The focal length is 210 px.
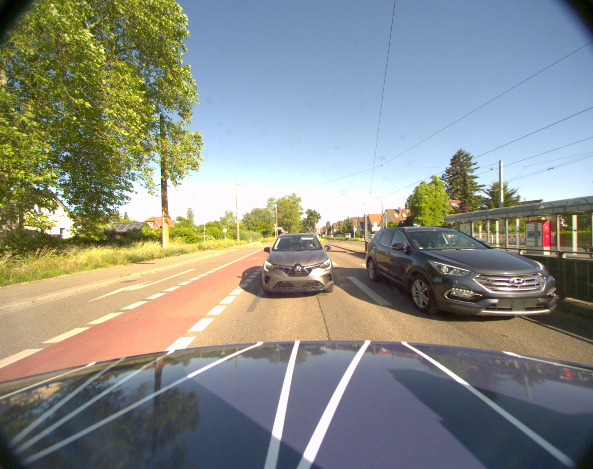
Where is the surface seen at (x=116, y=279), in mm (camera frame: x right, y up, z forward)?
(-7136, -1672, 8186)

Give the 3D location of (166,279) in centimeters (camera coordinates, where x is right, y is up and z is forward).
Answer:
(-528, -173, 837)

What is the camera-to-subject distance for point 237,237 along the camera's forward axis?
123ft

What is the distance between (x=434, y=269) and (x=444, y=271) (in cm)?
15

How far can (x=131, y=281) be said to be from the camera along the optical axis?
8261 mm

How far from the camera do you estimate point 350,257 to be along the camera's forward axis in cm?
1398

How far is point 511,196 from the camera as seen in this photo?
44873mm

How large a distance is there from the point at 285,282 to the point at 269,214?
62.3 m

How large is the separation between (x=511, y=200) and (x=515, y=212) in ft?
151

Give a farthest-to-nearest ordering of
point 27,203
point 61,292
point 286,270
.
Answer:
point 27,203 > point 61,292 > point 286,270

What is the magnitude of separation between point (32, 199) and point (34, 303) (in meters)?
5.29

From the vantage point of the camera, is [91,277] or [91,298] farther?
[91,277]

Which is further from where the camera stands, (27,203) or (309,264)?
(27,203)

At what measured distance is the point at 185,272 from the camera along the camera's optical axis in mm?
10060

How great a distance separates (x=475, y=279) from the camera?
3148 millimetres

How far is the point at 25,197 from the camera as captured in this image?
7.93 meters

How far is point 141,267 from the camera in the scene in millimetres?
10980

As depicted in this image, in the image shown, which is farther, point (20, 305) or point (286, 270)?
point (20, 305)

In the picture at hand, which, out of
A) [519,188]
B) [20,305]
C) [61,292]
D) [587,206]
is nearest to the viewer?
[20,305]

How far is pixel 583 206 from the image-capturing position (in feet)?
31.7

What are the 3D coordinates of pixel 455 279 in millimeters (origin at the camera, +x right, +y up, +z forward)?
(2523, -683, 3325)

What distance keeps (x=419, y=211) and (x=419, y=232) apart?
6.06m

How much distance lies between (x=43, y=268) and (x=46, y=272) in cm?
19
